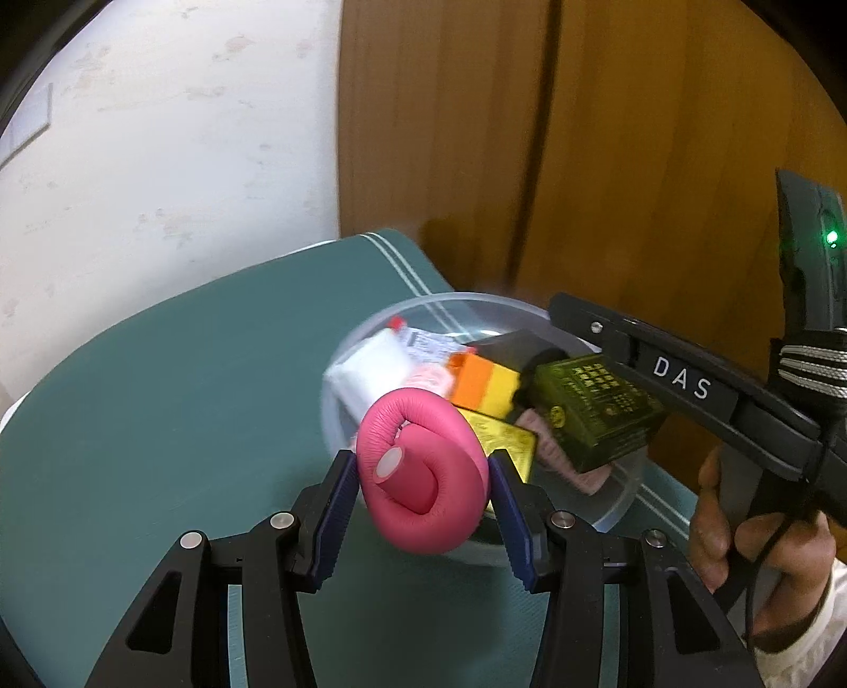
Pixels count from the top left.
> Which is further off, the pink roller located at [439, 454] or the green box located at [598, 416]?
green box
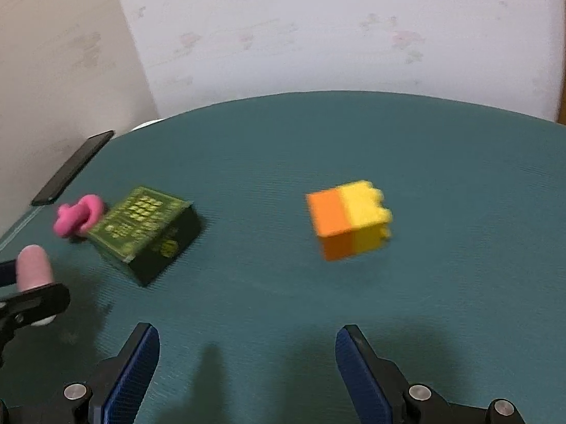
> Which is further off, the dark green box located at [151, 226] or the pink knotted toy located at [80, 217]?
pink knotted toy
